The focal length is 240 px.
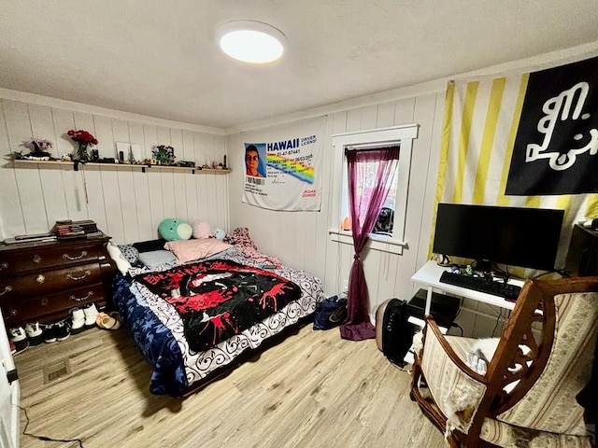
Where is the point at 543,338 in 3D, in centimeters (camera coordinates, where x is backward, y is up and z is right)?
(-86, -40, 86)

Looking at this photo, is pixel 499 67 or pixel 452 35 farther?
pixel 499 67

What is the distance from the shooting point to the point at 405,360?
6.43 feet

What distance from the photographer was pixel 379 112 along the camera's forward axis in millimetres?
2223

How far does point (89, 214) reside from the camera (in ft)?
9.25

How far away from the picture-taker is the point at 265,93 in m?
2.19

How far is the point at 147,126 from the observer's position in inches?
123

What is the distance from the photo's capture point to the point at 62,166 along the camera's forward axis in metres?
2.61

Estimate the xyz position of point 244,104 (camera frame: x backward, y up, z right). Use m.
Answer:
(-2.50, 1.22, -0.56)

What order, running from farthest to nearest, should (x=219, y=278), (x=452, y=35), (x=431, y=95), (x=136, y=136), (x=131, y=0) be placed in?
(x=136, y=136) > (x=219, y=278) > (x=431, y=95) > (x=452, y=35) > (x=131, y=0)

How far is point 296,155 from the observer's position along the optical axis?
2.91 metres

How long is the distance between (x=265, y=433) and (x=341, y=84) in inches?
97.6

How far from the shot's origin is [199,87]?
2051 mm

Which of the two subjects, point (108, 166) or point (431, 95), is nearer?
point (431, 95)

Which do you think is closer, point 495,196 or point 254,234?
point 495,196

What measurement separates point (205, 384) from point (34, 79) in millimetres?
2747

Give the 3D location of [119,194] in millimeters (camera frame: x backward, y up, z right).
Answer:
(-2998, 360, -2201)

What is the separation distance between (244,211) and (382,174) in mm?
2245

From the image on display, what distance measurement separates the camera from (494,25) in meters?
1.19

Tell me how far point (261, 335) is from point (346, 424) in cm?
87

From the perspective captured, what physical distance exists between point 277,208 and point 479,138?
86.8 inches

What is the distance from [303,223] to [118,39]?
2.20 meters

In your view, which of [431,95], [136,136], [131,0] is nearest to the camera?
[131,0]
